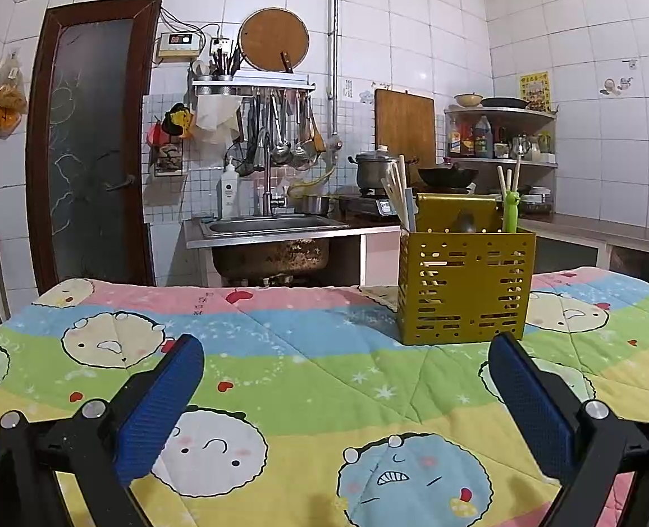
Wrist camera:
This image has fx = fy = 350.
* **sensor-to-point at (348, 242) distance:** 4 feet
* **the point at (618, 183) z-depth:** 5 feet
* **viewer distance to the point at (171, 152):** 4 feet
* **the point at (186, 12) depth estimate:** 4 feet
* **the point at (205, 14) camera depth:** 4 feet
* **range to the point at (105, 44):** 4 feet
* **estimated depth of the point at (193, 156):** 5 feet
